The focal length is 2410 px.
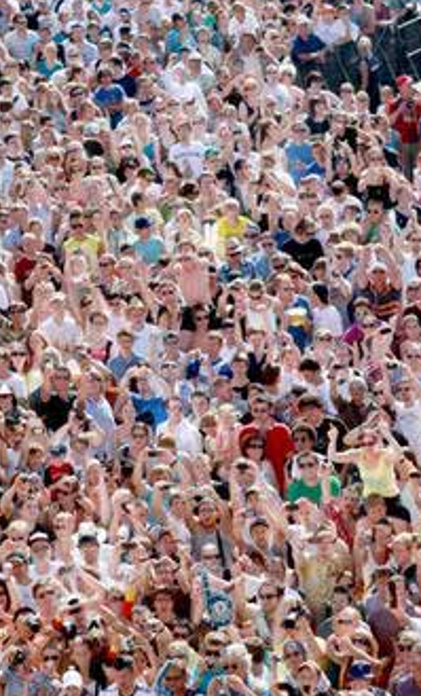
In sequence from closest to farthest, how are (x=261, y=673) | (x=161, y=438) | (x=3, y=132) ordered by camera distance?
1. (x=261, y=673)
2. (x=161, y=438)
3. (x=3, y=132)

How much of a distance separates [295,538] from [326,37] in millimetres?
10229

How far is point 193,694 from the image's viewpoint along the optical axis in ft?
44.1

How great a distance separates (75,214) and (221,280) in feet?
5.18

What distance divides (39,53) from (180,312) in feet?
22.6

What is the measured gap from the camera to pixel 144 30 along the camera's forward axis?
81.3ft

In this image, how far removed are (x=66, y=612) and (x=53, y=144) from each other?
8.20 metres

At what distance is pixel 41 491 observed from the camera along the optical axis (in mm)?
15930

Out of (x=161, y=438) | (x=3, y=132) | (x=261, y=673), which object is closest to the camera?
(x=261, y=673)

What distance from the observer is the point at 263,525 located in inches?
594

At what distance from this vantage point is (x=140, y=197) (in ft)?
66.4

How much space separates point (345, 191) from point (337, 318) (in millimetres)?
2380

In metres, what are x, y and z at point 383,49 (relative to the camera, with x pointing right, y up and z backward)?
(1.78, 3.05, -24.74)

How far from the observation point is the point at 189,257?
61.2ft

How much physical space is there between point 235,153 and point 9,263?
257cm

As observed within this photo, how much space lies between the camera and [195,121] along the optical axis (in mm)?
21848

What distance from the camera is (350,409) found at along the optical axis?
55.6 feet

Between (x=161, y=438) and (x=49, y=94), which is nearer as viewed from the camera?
(x=161, y=438)

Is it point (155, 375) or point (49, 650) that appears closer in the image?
point (49, 650)

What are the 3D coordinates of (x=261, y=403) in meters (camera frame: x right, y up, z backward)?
(0.35, -0.37, -16.41)

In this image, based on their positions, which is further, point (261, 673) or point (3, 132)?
point (3, 132)

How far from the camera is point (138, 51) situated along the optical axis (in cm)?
2377

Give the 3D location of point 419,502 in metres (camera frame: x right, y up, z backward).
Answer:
(1.34, -0.99, -15.45)
